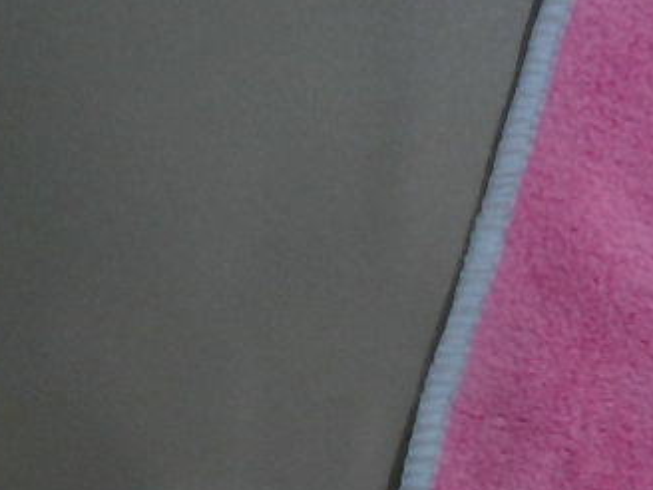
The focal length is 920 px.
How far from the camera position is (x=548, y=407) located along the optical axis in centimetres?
18.0

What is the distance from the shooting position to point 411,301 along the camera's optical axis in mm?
180

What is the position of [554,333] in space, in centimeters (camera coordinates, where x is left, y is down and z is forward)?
(-4.6, 1.8, 18.1)

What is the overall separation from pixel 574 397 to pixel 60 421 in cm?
9.7

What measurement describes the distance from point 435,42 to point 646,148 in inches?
1.90

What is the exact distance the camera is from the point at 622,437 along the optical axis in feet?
0.595

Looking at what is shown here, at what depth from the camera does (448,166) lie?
0.598 feet

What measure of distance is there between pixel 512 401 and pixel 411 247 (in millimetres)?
37

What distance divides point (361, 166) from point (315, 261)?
2.0cm

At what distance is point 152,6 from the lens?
175mm

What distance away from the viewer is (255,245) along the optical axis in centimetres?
17.5

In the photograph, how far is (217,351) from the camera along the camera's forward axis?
6.83 inches

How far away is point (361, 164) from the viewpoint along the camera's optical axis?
179 mm

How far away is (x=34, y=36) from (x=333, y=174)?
0.184 feet

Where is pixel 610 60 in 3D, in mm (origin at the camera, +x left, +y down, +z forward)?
(-57, -38, 186)

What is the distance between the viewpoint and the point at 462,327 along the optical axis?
0.588 ft

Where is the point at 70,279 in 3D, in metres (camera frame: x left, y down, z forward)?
(0.045, 0.006, 0.170)

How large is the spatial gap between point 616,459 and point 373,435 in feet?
0.166
